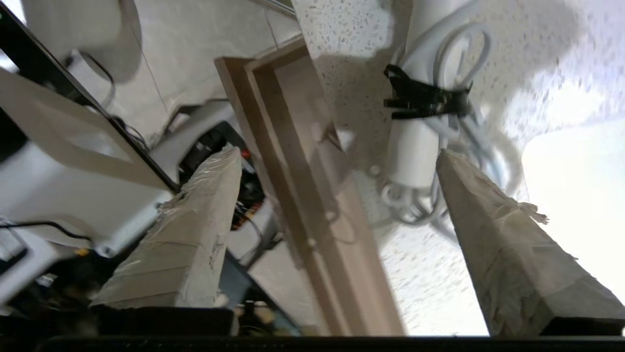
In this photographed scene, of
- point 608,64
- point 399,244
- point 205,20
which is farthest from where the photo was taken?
point 205,20

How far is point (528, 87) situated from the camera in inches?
8.98

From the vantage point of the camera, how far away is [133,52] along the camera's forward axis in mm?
1157

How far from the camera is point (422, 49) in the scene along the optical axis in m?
0.204

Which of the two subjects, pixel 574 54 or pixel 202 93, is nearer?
pixel 574 54

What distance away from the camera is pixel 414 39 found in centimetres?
20.8

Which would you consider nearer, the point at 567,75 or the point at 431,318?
the point at 567,75

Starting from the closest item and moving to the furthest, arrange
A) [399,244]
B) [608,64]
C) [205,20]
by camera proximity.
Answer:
[608,64], [399,244], [205,20]

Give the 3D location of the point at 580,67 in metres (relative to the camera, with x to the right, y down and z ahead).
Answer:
(0.183, -0.075, 0.215)

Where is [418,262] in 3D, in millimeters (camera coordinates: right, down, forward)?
(97, 80, 291)

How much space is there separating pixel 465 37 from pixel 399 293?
0.738 feet

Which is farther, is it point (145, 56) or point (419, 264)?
point (145, 56)

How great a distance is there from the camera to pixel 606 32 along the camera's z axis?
8.07 inches

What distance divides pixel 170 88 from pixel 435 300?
1.211 metres

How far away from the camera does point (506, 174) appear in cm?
24.6

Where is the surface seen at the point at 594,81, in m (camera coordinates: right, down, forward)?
(0.192, -0.064, 0.215)

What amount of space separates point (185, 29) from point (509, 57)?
1181 mm

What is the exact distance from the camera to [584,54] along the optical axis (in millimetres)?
213

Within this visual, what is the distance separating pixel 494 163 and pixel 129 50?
1.283 metres

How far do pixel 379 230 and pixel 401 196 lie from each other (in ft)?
0.193

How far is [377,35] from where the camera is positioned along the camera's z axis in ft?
0.836

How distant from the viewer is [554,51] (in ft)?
0.713

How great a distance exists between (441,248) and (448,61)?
162mm
